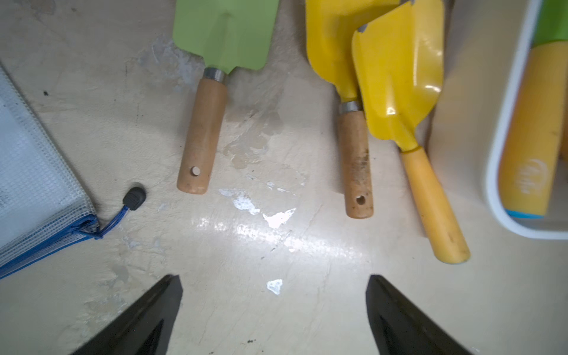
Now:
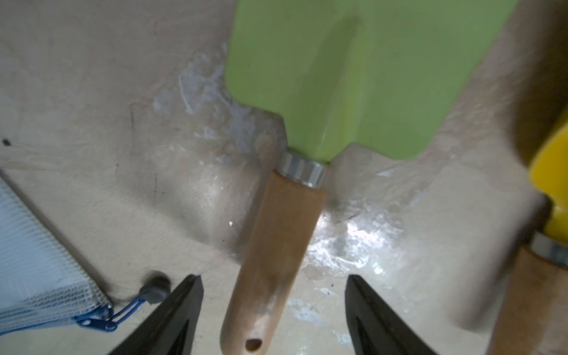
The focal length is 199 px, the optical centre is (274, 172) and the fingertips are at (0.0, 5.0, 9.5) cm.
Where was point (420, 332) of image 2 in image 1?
[317, 203]
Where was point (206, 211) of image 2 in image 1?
[169, 125]
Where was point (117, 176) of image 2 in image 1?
[114, 108]
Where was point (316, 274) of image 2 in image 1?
[241, 164]
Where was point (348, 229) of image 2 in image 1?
[252, 125]
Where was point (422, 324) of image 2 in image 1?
[315, 193]
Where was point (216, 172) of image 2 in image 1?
[173, 97]
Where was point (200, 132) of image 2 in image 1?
[163, 74]
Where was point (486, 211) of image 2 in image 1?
[316, 101]
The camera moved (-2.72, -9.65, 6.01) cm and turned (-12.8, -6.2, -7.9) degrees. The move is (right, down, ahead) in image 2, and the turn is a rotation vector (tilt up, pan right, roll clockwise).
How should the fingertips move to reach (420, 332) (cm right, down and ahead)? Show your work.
In image 1: (317, 203)
Lens distortion: small
Corrected for the turn = (317, 203) rotated by (12.8, 6.2, 7.9) degrees = (338, 166)
Shift in y = 166 − 332 = -166 px
Pixels from centre = 166 − 172 = -6 px
Depth = (focal length × move down − pixels from centre × move ahead) / shift = (199 × (-9.65) − (-6) × 6.01) / (-166) = (-1920.35 − (-36.06)) / (-166) = -1884.29 / (-166) = 11.4 cm
Right of the camera ≈ 8.5 cm
Down from the camera ≈ 8.7 cm
From the fingertips = (right, down, depth) − fingertips = (8.5, 8.7, 11.4) − (0.0, 5.0, 9.5) = (8.5, 3.7, 1.9) cm
Between the fingers? no
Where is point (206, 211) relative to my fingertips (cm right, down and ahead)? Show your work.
In image 1: (169, 125)
Lens distortion: small
Corrected for the turn = (169, 125) rotated by (12.8, 6.2, 7.9) degrees = (198, 65)
Shift in y = 65 − 211 = -146 px
Pixels from centre = 65 − 172 = -107 px
Depth = (focal length × move down − pixels from centre × move ahead) / shift = (199 × (-9.65) − (-107) × 6.01) / (-146) = (-1920.35 − (-643.07)) / (-146) = -1277.28 / (-146) = 8.7 cm
Right of the camera = (x − centre x) × depth / focal length = (206 − 274) × 8.7 / 199 = -3.0 cm
Down from the camera = (y − centre y) × depth / focal length = (211 − 172) × 8.7 / 199 = 1.7 cm
From the fingertips = (right, down, depth) − fingertips = (-3.0, 1.7, 8.7) − (0.0, 5.0, 9.5) = (-3.0, -3.3, -0.8) cm
Between the fingers? no
